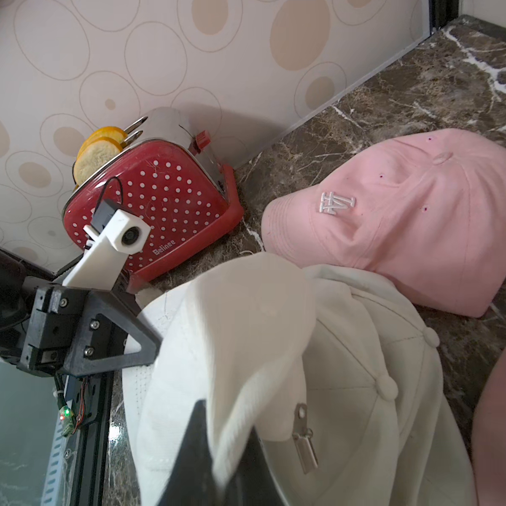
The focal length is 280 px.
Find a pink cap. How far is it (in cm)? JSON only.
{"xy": [411, 215], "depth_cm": 25.9}
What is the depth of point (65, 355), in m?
0.25
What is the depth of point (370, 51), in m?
0.52
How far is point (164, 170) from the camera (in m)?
0.40
